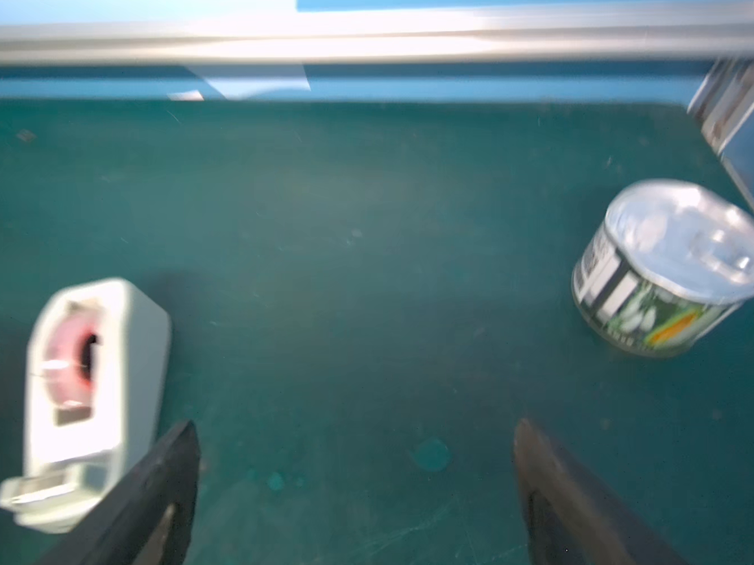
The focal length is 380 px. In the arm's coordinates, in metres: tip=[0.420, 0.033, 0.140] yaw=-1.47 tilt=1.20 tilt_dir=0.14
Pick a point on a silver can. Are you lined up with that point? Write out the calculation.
Silver can: at (672, 263)
Going straight down, the gripper lands at: (367, 533)
Error right in the picture ~ 0.169 m
Error up in the picture ~ 0.103 m
Picture right, in the arm's axes = (cos(yaw), sin(yaw)) = (cos(-1.47), sin(-1.47)) = (0.101, -0.995)
Picture up, in the arm's axes = (-sin(yaw), cos(yaw)) = (0.995, 0.101)
Move = error right * picture right + error up * picture up = 0.169 * (0.101, -0.995) + 0.103 * (0.995, 0.101) = (0.120, -0.158) m
New position = tip + move = (0.420, 0.033) + (0.120, -0.158) = (0.540, -0.125) m
Length of the move = sqrt(0.120**2 + (-0.158)**2) = 0.198 m
Lined up (within 0.02 m)? 0.198 >= 0.02, so no
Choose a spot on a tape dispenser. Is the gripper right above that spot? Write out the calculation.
Tape dispenser: at (91, 381)
Going straight down, the gripper lands at: (367, 533)
Error right in the picture ~ -0.155 m
Error up in the picture ~ 0.061 m
Picture right, in the arm's axes = (cos(yaw), sin(yaw)) = (cos(-1.47), sin(-1.47)) = (0.101, -0.995)
Picture up, in the arm's axes = (-sin(yaw), cos(yaw)) = (0.995, 0.101)
Move = error right * picture right + error up * picture up = -0.155 * (0.101, -0.995) + 0.061 * (0.995, 0.101) = (0.045, 0.160) m
New position = tip + move = (0.420, 0.033) + (0.045, 0.160) = (0.465, 0.193) m
Length of the move = sqrt(0.045**2 + 0.160**2) = 0.166 m
Lined up (within 0.02 m)? 0.166 >= 0.02, so no
